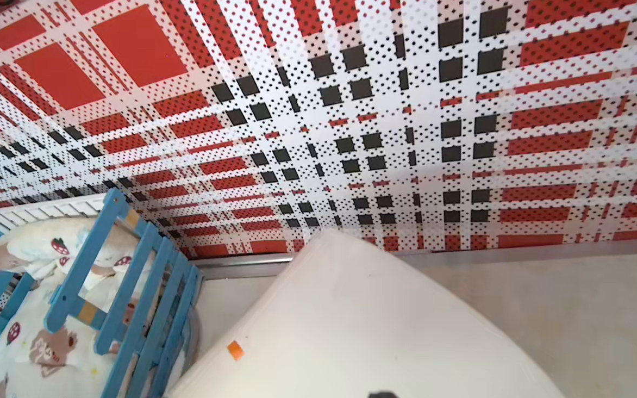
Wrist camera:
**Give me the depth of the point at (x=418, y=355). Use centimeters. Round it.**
Roughly 20 centimeters

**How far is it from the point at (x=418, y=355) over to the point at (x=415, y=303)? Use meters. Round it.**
Roughly 0.03 meters

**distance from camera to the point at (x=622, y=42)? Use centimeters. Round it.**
Roughly 33 centimeters

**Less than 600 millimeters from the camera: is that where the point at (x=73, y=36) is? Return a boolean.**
True

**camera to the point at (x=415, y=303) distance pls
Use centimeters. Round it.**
Roughly 22 centimeters

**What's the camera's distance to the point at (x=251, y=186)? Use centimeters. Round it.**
Roughly 51 centimeters

